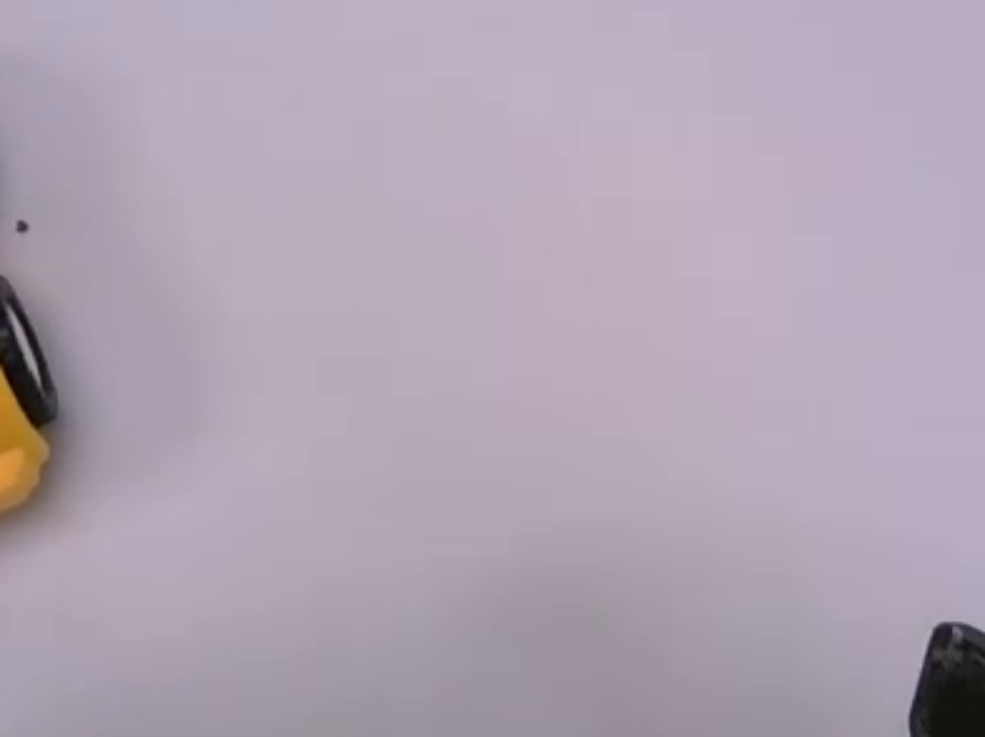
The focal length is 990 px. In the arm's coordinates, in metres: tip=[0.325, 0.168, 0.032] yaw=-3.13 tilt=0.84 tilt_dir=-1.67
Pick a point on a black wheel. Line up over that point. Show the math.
Black wheel: pixel (11, 329)
Going straight down, the gripper lands at: (388, 700)
Error right in the image: about -0.060 m
Error up in the image: about 0.052 m
Image right, in the arm's axes = (cos(yaw), sin(yaw)) = (cos(-3.13), sin(-3.13)) = (-1.000, -0.012)
Image up, in the arm's axes = (-sin(yaw), cos(yaw)) = (0.012, -1.000)
Move = error right * image right + error up * image up = -0.060 * (-1.000, -0.012) + 0.052 * (0.012, -1.000) = (0.061, -0.051) m
Goal = tip + move = (0.325, 0.168) + (0.061, -0.051) = (0.386, 0.117) m
Distance to move = sqrt(0.061^2 + (-0.051)^2) = 0.080 m
Lined up before moving (within 0.02 m)? 0.080 >= 0.02, so no
